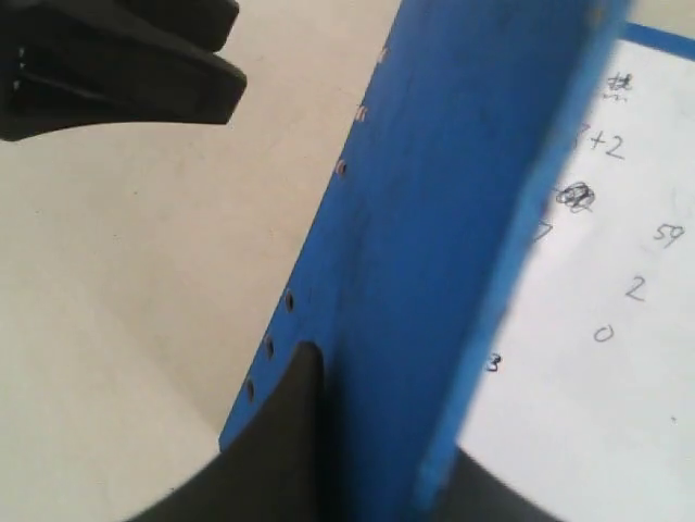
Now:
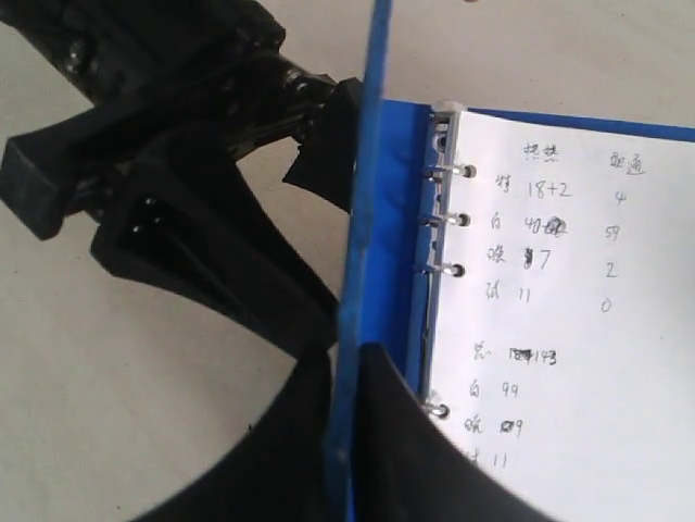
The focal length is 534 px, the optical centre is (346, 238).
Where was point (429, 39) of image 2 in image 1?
out of view
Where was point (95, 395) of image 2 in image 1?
[108, 373]
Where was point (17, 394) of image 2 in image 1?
[40, 384]
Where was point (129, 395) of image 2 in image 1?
[140, 368]
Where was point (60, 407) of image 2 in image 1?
[78, 391]
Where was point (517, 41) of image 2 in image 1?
out of view
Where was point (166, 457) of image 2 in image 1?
[181, 427]
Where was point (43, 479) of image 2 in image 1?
[69, 465]
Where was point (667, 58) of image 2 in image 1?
out of view
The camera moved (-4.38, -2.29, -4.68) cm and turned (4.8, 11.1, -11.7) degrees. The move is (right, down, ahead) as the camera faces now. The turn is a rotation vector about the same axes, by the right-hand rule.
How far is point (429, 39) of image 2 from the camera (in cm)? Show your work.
Match in image 1: out of view, so can't triangulate
Depth ≈ 38.2 cm
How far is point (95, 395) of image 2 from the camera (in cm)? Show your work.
Match in image 1: (108, 373)
Lens distortion: small
With the camera's turn undone = (108, 373) rotated by (-4.8, -11.1, 11.7) degrees = (-69, 371)
Shift in x = -69 − 95 = -164 px
Pixels from centre = -69 − 346 = -415 px
Depth = (focal length × move right − pixels from centre × move ahead) ÷ shift = (534 × (-4.38) − (-415) × (-4.68)) ÷ (-164) = (-2338.92 − 1942.2) ÷ (-164) = -4281.12 ÷ (-164) = 26.1 cm
